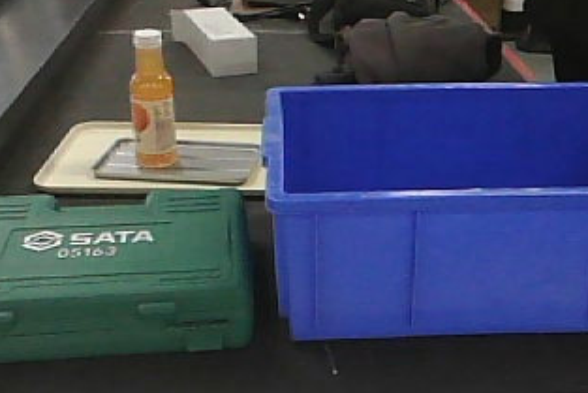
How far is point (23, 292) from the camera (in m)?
0.924
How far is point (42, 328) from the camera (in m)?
0.920
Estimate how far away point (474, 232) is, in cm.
91.7
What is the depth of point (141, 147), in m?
1.363
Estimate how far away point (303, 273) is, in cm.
93.0
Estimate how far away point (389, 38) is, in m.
1.636
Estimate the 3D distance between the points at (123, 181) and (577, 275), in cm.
67.4
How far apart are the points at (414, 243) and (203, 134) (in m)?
0.676
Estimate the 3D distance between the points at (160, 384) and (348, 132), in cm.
43.7
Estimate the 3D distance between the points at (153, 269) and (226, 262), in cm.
7.7
